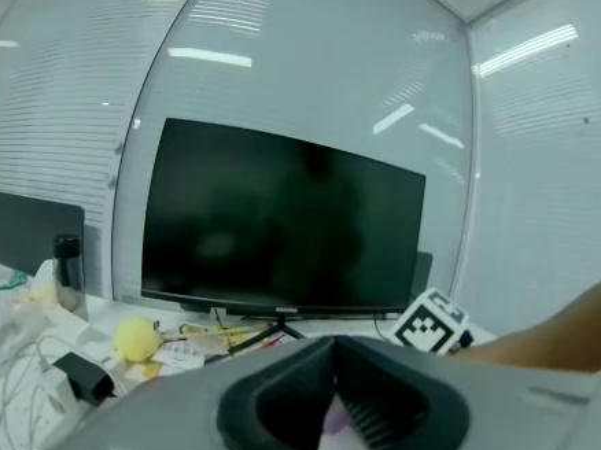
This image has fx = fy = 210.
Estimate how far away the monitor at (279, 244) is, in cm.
45.7
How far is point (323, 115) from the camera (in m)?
0.60
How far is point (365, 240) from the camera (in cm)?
48.1
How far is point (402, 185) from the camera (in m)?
0.50
